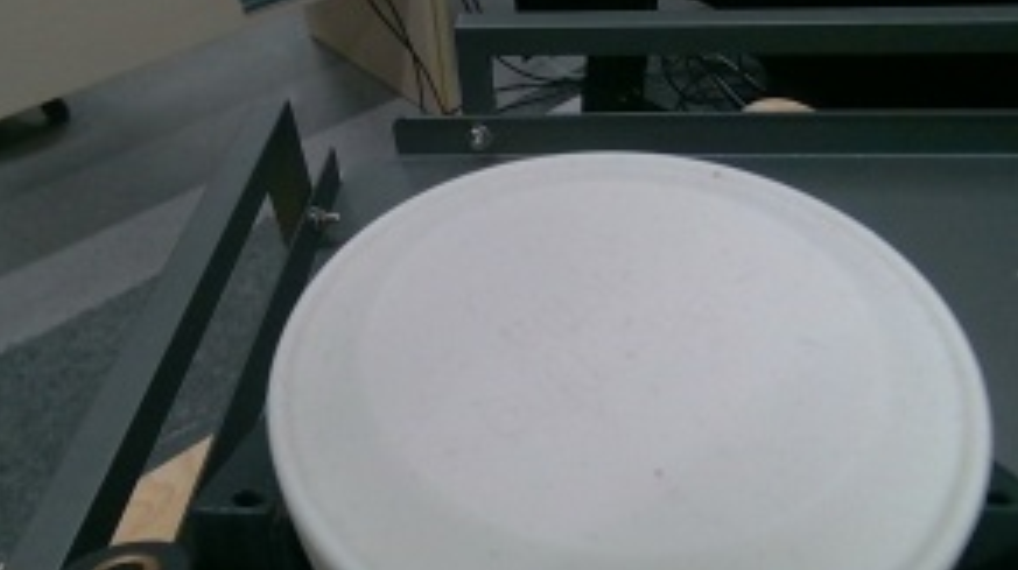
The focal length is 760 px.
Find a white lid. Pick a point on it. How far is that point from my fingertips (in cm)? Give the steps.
Where the fingertips would meet: pixel (565, 428), depth ≈ 11.4 cm
White lid: pixel (631, 431), depth ≈ 6.3 cm
Ahead = object depth − fingertip depth = 6.3 − 11.4 = -5.1 cm
Right of the fingertips ≈ 0.1 cm
Down from the fingertips ≈ -0.3 cm
Distance = √(ahead² + right² + down²) = √((-5.1)² + 0.1² + (-0.3)²) = 5.1 cm
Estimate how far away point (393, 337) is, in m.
0.07
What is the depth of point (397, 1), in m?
1.62
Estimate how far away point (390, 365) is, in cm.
6.8
